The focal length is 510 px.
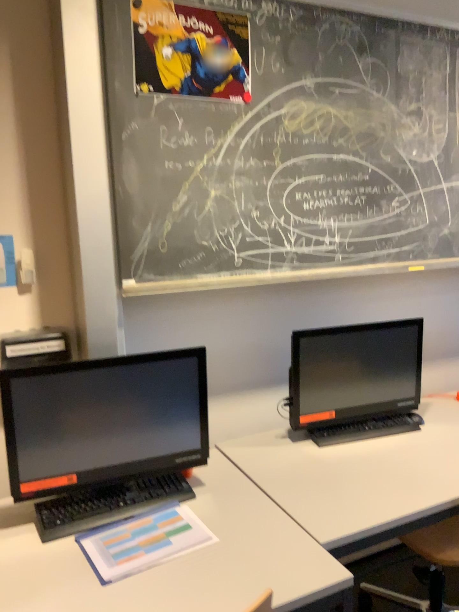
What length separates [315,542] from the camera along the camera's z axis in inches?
53.8

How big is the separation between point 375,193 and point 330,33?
64 centimetres

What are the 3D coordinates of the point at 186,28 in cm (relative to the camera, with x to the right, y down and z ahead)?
(-14, -90, 170)

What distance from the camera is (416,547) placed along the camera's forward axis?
5.89 feet

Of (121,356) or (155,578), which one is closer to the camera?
(155,578)

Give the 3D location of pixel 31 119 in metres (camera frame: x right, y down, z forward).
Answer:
(-0.68, -0.62, 1.76)

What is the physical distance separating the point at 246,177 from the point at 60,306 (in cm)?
83

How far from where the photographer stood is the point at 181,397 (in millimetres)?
1595

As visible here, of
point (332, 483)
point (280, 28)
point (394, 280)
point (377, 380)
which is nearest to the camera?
point (332, 483)

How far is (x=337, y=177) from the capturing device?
2.03 metres

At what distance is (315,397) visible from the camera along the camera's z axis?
1973mm

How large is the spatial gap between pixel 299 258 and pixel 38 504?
1239mm

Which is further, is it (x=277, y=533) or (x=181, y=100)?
(x=181, y=100)

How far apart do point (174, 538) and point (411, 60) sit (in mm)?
2009

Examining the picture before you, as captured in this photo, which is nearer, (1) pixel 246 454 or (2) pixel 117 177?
(2) pixel 117 177

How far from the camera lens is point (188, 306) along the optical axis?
210 centimetres

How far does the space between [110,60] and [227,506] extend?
143 centimetres

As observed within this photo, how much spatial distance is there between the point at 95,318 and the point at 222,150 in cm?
73

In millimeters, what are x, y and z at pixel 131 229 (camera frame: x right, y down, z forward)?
(-323, -232, 1707)

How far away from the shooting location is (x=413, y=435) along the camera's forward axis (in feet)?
6.58

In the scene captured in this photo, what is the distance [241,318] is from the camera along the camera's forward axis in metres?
2.21

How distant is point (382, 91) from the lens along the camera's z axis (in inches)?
81.8

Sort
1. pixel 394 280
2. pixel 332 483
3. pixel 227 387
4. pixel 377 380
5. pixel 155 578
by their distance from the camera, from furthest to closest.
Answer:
1. pixel 394 280
2. pixel 227 387
3. pixel 377 380
4. pixel 332 483
5. pixel 155 578
